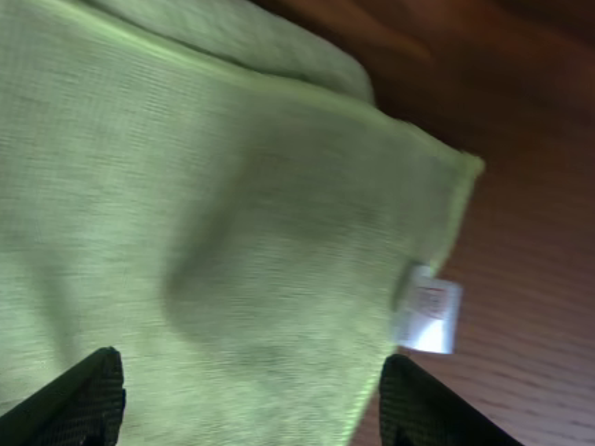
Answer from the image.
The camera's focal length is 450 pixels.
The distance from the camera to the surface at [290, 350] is 155 millimetres.
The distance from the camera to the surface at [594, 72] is 147 millimetres.
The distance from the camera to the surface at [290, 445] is 165 millimetres.
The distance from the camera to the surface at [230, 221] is 140 millimetres.
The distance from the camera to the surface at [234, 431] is 160 millimetres.
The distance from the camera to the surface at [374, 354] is 161 millimetres.
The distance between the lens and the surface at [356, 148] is 141 millimetres.
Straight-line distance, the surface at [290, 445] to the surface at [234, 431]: 22 millimetres.
